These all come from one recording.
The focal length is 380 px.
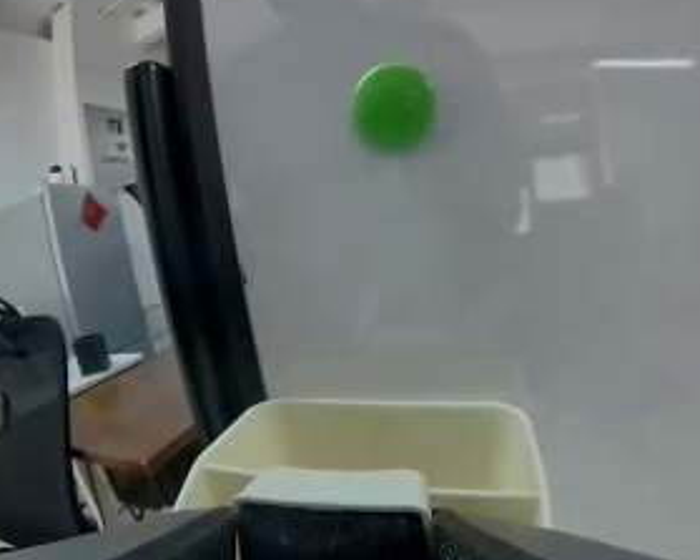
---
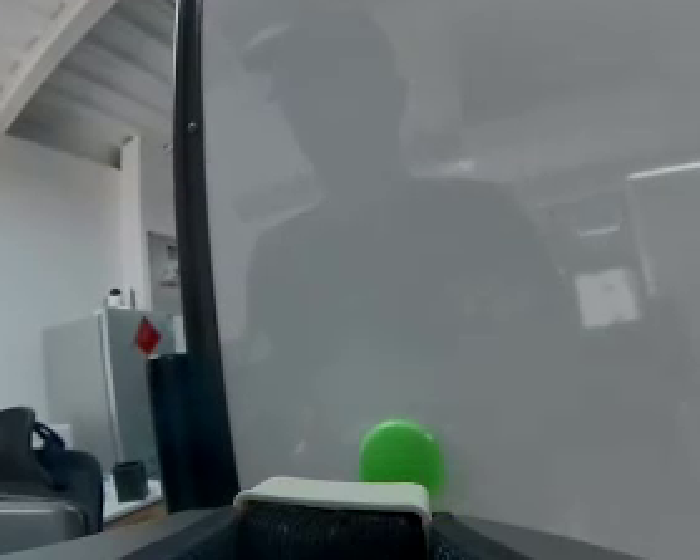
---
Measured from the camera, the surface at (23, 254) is 2.02 m away.
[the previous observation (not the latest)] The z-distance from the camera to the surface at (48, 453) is 0.59 m.
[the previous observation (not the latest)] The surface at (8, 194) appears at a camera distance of 1.91 m.
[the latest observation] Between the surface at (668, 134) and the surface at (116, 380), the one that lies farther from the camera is the surface at (116, 380).
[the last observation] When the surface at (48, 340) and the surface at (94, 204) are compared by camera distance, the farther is the surface at (94, 204).
